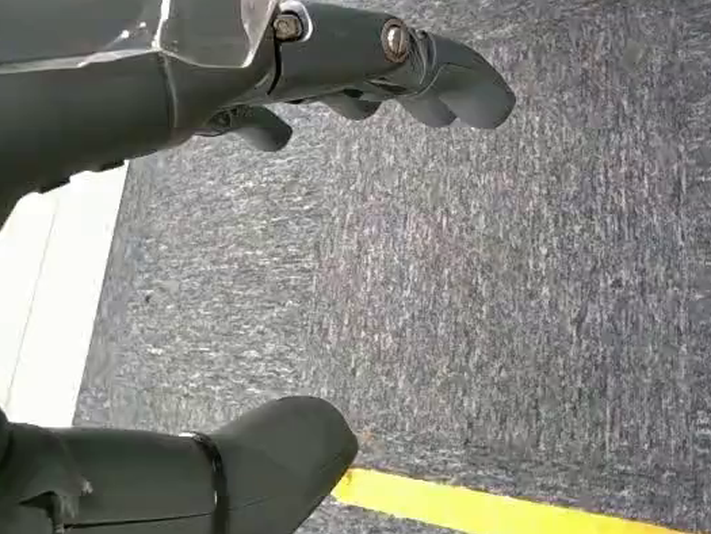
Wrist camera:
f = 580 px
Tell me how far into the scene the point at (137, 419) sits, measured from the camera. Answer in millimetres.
~1016 mm

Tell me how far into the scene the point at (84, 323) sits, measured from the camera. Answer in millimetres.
~1150 mm

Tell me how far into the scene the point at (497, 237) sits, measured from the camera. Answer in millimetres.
~665 mm

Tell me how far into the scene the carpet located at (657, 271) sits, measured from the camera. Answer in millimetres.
~552 mm

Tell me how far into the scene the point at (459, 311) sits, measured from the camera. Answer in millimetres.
~675 mm

